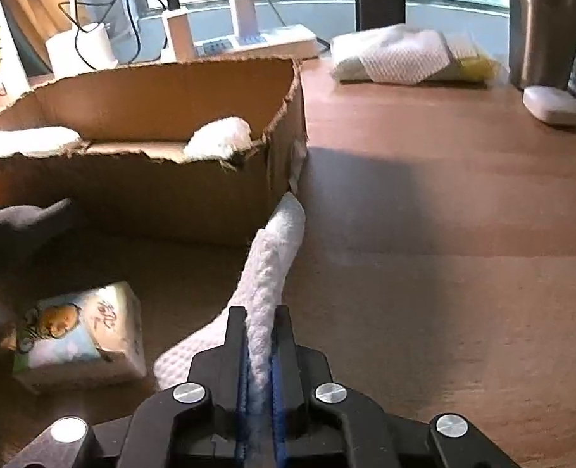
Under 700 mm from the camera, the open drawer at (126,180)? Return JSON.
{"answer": null}
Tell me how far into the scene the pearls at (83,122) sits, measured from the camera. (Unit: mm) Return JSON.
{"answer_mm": null}
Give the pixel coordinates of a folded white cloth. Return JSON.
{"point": [400, 52]}
